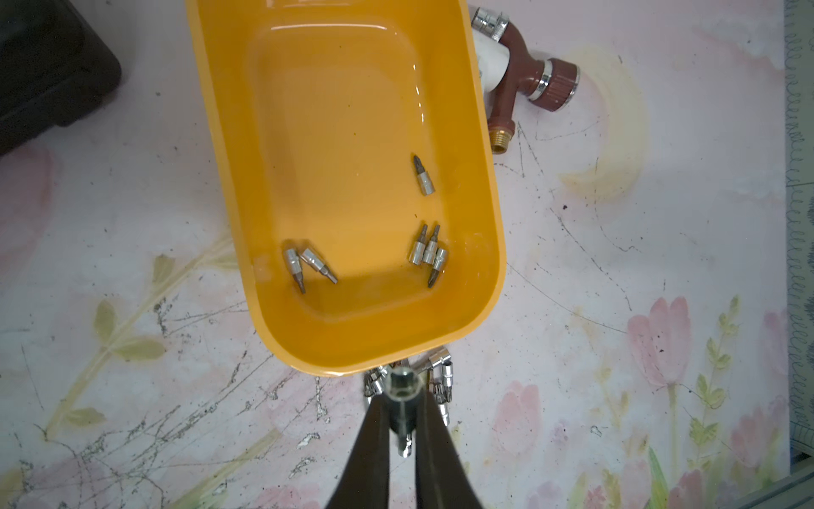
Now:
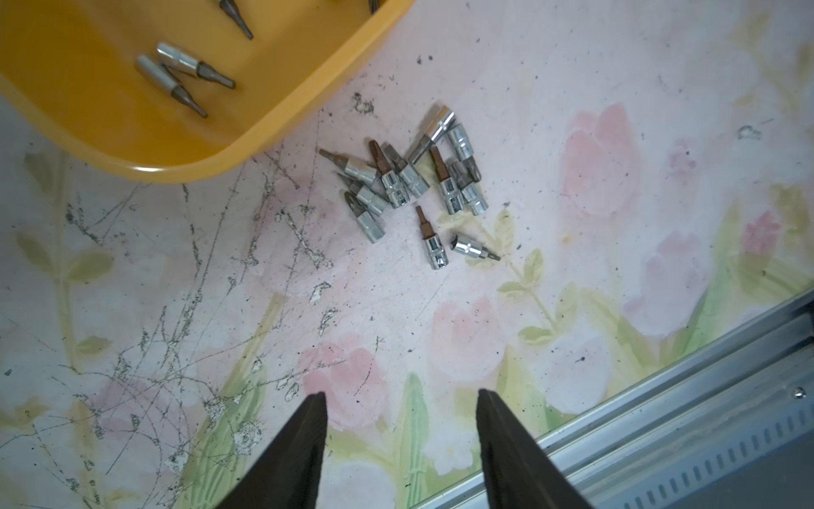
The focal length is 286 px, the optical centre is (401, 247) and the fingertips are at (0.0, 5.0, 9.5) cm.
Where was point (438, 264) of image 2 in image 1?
[405, 453]
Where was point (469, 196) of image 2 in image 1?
[443, 410]
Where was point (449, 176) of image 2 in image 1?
[434, 393]
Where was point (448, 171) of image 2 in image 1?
[434, 387]
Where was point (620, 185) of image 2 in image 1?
[526, 435]
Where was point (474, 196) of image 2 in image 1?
[445, 411]
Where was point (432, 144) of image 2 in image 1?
[432, 367]
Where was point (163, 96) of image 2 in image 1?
[287, 270]
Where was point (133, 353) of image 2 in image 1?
[117, 438]
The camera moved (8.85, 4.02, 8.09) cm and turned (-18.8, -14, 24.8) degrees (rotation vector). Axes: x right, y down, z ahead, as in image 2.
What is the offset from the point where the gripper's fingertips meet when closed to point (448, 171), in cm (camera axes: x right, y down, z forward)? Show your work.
Match in image 1: (434, 387)
Lens distortion: small
Corrected for the turn = (434, 387) rotated by (18.8, 14, -24.8) degrees = (537, 252)
Parallax in x = 537 - 448 = 89 px
Pixels from centre = 537 - 401 = 136 px
Depth = (focal length * move right - pixels from centre * move ahead) / parallax = (286 * 8.85 - 136 * 8.09) / 89 = (2531.1 - 1100.24) / 89 = 1430.86 / 89 = 16.1 cm
Right of the camera ≈ 2.6 cm
Down from the camera ≈ -4.0 cm
Offset = (right, down, depth) - fingertips = (2.6, -4.0, 16.1) - (0.0, 5.0, 9.5) = (2.6, -9.0, 6.6) cm
Between the fingers? no
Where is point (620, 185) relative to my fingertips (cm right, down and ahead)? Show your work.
Match in image 1: (526, 435)
Lens distortion: small, but non-square pixels can throw off triangulation
Estimated depth ≈ 18.7 cm
Right of the camera ≈ 14.3 cm
Down from the camera ≈ -3.8 cm
Offset = (right, down, depth) - fingertips = (14.3, -3.8, 18.7) - (0.0, 5.0, 9.5) = (14.3, -8.8, 9.2) cm
Between the fingers? no
